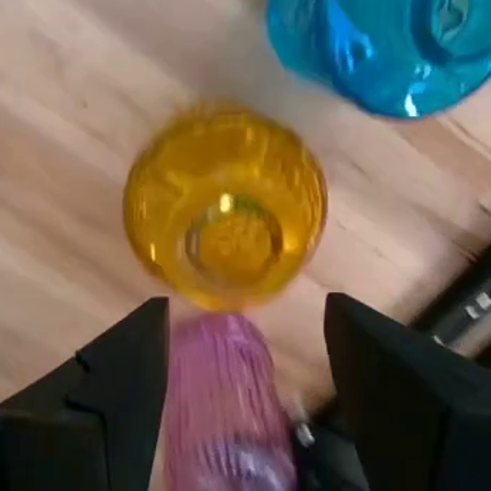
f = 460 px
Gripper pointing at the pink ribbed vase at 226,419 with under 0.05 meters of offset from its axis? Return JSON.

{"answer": false}

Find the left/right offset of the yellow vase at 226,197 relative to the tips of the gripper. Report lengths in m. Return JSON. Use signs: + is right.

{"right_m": -0.004}

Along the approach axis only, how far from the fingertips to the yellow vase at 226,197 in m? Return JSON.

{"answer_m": 0.038}

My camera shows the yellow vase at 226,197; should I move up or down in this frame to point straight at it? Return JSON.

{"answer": "up"}

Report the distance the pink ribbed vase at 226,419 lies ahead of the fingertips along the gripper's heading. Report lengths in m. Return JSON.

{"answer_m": 0.071}

